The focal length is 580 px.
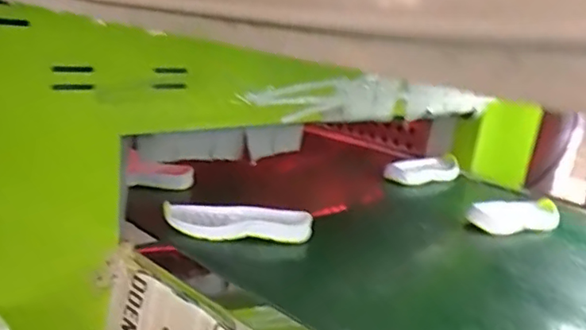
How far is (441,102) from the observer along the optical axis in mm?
929

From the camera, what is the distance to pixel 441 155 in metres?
1.15

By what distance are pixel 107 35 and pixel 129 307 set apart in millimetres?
258

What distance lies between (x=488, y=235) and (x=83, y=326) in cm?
54.6

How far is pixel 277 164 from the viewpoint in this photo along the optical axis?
1238 mm

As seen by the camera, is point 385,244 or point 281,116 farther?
point 385,244

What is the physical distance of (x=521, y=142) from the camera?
122.9cm

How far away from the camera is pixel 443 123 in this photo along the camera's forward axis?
1.11 metres

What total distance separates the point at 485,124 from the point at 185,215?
2.129ft

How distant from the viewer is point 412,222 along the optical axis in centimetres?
100.0

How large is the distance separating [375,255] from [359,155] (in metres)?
0.33

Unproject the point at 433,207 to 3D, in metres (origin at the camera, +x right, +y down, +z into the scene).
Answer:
(0.236, 0.072, 0.994)

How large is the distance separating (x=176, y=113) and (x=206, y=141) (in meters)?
0.07

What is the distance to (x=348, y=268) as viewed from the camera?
983 mm

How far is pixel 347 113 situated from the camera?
2.545 feet

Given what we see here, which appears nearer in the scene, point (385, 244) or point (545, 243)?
point (545, 243)

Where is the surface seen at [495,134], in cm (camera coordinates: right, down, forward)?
(38.3, -5.5, 113.7)

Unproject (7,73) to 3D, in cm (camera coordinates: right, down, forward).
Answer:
(-22.9, -7.3, 46.5)

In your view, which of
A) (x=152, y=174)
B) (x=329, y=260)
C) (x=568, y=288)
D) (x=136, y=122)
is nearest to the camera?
(x=136, y=122)

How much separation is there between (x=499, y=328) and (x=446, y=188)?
19.79 inches

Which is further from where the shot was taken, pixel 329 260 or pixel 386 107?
pixel 329 260

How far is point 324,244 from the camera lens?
100.1 cm

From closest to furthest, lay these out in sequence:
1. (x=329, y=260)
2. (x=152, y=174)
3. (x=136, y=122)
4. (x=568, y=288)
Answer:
(x=136, y=122), (x=568, y=288), (x=152, y=174), (x=329, y=260)
